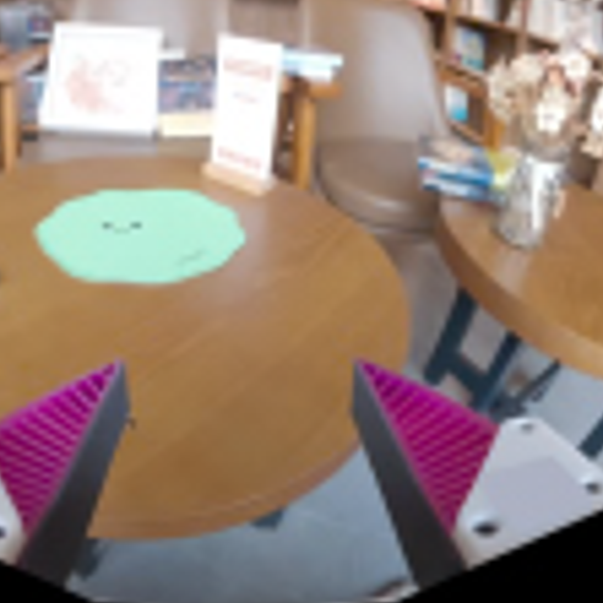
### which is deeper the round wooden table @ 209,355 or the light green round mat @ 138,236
the light green round mat

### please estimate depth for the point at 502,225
around 67.9 cm

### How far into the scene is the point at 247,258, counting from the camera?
around 54.3 cm

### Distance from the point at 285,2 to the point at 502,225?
around 196.1 cm

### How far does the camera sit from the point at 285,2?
around 203.6 cm

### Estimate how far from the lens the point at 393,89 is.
around 128.0 cm

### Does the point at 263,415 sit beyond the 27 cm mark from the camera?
yes

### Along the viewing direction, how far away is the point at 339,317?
around 48.4 cm

